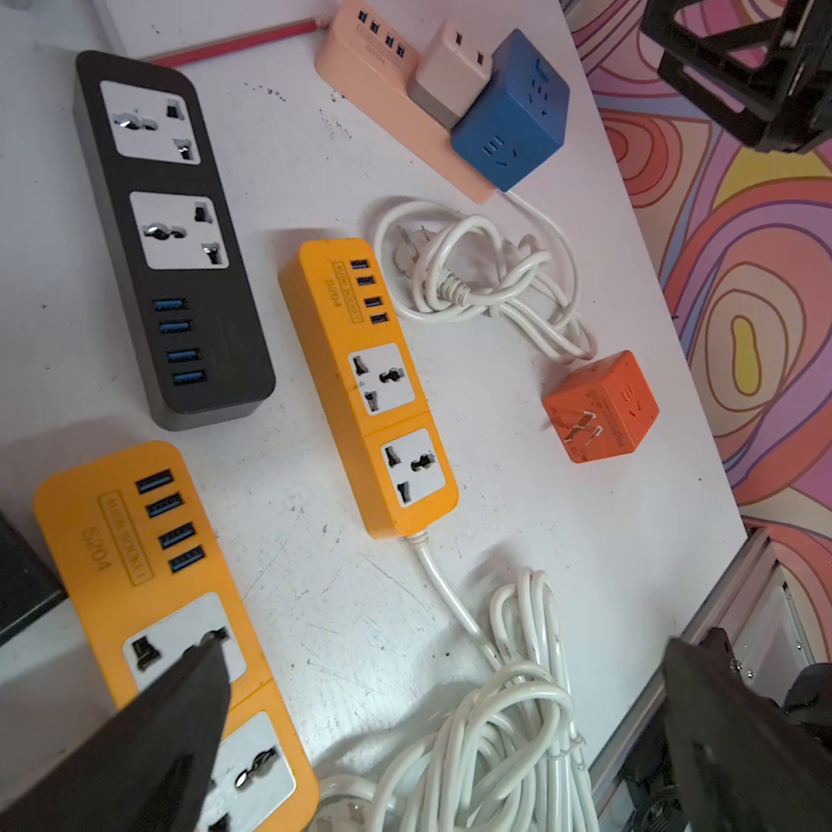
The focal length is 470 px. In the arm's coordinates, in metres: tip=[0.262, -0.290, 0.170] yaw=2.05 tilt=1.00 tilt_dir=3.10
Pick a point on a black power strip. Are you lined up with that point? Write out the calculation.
Black power strip: at (209, 376)
Going straight down, the gripper lands at: (251, 631)
Error right in the picture ≈ -0.031 m
Error up in the picture ≈ 0.097 m
Picture right, in the arm's axes = (cos(yaw), sin(yaw)) = (cos(2.05), sin(2.05)) = (-0.461, 0.887)
Picture up, in the arm's axes = (-sin(yaw), cos(yaw)) = (-0.887, -0.461)
Move = error right × picture right + error up × picture up = -0.031 × (-0.461, 0.887) + 0.097 × (-0.887, -0.461) = (-0.072, -0.072) m
Goal = tip + move = (0.262, -0.290) + (-0.072, -0.072) = (0.190, -0.362) m
Length of the move = √((-0.072)² + (-0.072)²) = 0.102 m
Lined up (within 0.02 m)? 0.102 ≥ 0.02, so no
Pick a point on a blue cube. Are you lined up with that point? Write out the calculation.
Blue cube: at (509, 134)
Going straight down, the gripper lands at: (251, 631)
Error right in the picture ≈ 0.125 m
Error up in the picture ≈ 0.297 m
Picture right, in the arm's axes = (cos(yaw), sin(yaw)) = (cos(2.05), sin(2.05)) = (-0.461, 0.887)
Picture up, in the arm's axes = (-sin(yaw), cos(yaw)) = (-0.887, -0.461)
Move = error right × picture right + error up × picture up = 0.125 × (-0.461, 0.887) + 0.297 × (-0.887, -0.461) = (-0.321, -0.026) m
Goal = tip + move = (0.262, -0.290) + (-0.321, -0.026) = (-0.059, -0.316) m
Length of the move = √((-0.321)² + (-0.026)²) = 0.322 m
Lined up (within 0.02 m)? 0.322 ≥ 0.02, so no
